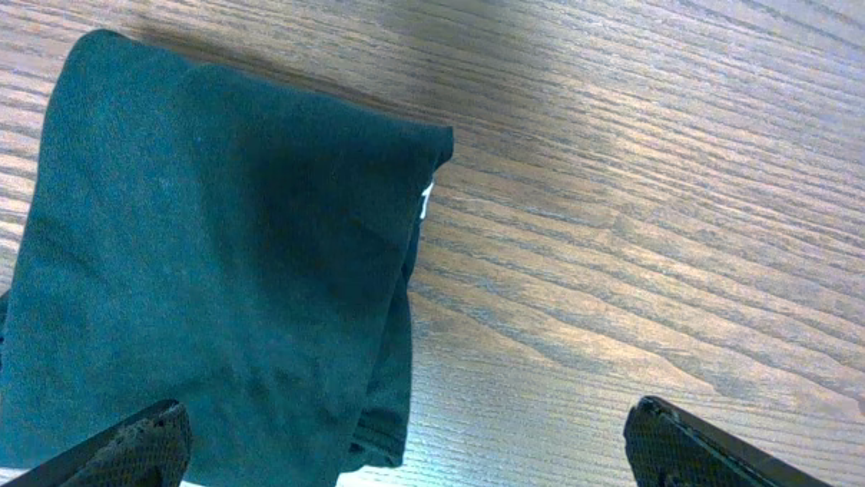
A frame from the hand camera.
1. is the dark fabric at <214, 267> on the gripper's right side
nope
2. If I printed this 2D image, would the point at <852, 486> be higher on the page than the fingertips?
nope
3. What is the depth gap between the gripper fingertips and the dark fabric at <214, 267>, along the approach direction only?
88 mm
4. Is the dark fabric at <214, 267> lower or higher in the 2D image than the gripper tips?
higher
